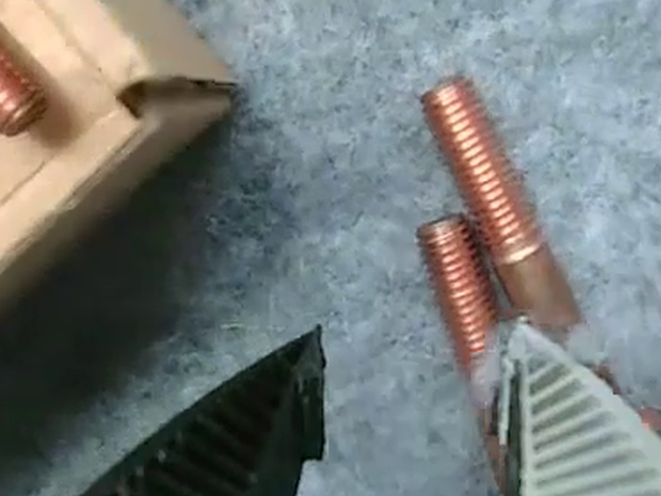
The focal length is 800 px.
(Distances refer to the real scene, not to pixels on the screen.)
The straight-line distance between pixel x=585, y=47 and pixel x=441, y=36 is 1 inch.
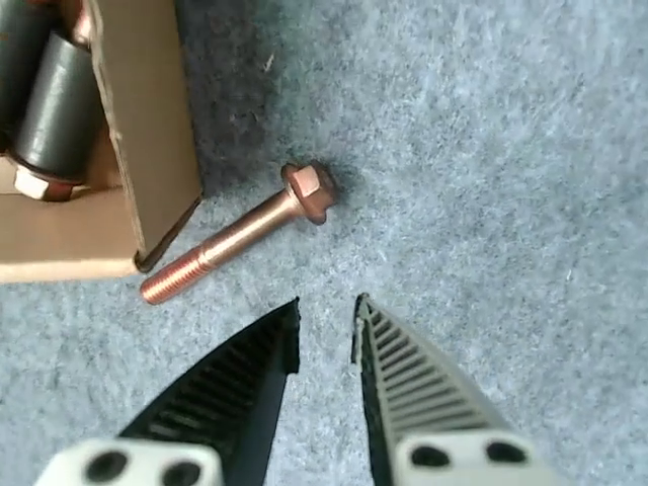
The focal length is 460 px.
The straight-line distance between pixel x=533, y=85 and pixel x=143, y=321 is 6 inches.
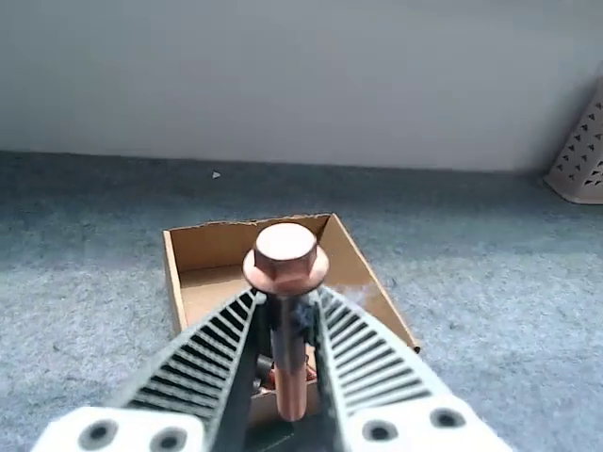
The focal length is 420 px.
The straight-line distance between pixel x=78, y=335 and pixel x=76, y=109 is 10 inches.
